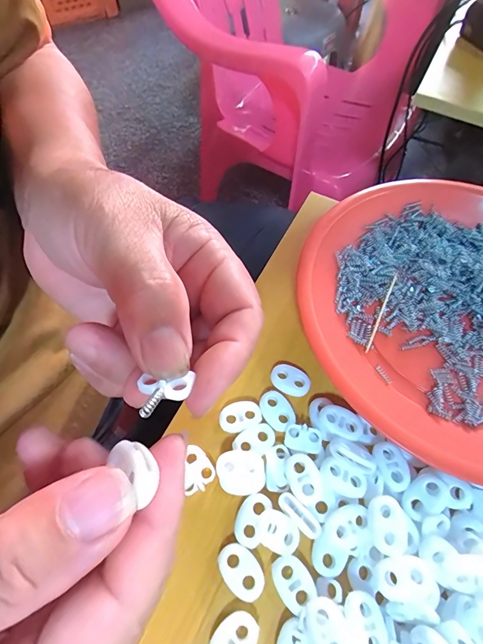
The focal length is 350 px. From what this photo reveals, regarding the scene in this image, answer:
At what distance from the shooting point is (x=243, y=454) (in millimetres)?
169

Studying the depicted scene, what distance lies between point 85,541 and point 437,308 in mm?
212

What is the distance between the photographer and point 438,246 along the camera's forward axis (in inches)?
9.11

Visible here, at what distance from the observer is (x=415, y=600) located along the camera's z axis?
5.40 inches

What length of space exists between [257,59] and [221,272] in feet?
1.72

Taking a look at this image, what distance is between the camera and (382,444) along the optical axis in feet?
0.57

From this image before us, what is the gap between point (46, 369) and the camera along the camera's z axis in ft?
0.70

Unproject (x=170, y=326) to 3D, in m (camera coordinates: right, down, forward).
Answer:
(-0.023, 0.002, 0.115)

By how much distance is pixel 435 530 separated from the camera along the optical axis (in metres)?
0.15

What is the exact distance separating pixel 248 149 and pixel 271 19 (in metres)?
0.34

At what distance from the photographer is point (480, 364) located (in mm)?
201

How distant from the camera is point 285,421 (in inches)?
7.10

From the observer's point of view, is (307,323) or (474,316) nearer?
(307,323)

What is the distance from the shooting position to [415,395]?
0.638 feet

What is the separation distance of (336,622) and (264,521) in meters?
0.04

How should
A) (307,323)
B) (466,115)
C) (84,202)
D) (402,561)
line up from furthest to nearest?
(466,115), (307,323), (402,561), (84,202)

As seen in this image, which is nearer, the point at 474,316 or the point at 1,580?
the point at 1,580

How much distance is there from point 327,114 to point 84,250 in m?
1.03

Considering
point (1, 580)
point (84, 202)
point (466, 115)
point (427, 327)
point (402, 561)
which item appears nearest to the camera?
point (1, 580)

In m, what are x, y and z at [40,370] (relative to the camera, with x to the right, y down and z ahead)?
(-0.122, 0.029, 0.211)

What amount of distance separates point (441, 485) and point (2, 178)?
0.28 metres

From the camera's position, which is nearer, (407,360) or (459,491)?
(459,491)

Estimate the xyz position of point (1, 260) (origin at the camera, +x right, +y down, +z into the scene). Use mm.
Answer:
(-133, -34, 192)
